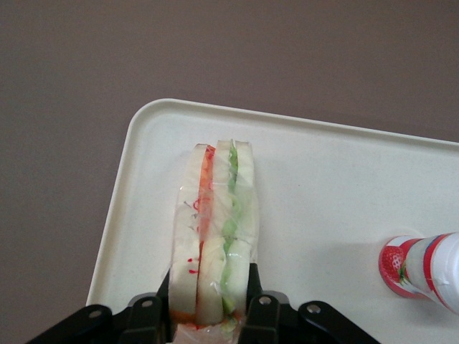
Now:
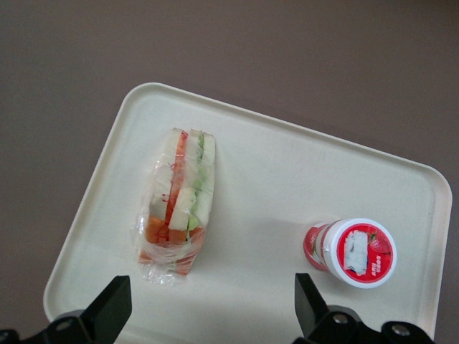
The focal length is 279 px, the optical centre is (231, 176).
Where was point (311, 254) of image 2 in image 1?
[398, 282]
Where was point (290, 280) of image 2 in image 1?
[373, 318]
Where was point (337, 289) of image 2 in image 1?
[432, 318]
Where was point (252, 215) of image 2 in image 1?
[310, 243]
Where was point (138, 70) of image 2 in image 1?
[139, 87]
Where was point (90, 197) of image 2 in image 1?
[105, 255]
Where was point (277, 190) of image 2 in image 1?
[334, 207]
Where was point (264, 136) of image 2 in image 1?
[305, 144]
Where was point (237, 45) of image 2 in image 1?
[251, 41]
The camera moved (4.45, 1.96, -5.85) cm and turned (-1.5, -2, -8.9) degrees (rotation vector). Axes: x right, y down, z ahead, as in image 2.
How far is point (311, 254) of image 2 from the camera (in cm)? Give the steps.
Match in image 1: (398, 282)
Lens distortion: small
Without the rotation = (398, 282) rotated by (1.5, 2, 8.9) degrees = (391, 301)
Disparity in x = 391 - 311 = 80 px
Pixels from centre = 391 - 231 = 160 px
Depth = (focal length * move right - pixels from centre * move ahead) / disparity = (279 * 4.45 - 160 * (-5.85)) / 80 = (1241.55 - (-936)) / 80 = 2177.55 / 80 = 27.2 cm
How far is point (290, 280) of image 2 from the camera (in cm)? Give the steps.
Match in image 1: (373, 318)
Lens distortion: small
Without the rotation = (373, 318) rotated by (1.5, 2, 8.9) degrees = (360, 332)
Disparity in x = 360 - 290 = 70 px
Pixels from centre = 360 - 231 = 129 px
Depth = (focal length * move right - pixels from centre * move ahead) / disparity = (279 * 4.45 - 129 * (-5.85)) / 70 = (1241.55 - (-754.65)) / 70 = 1996.2 / 70 = 28.5 cm
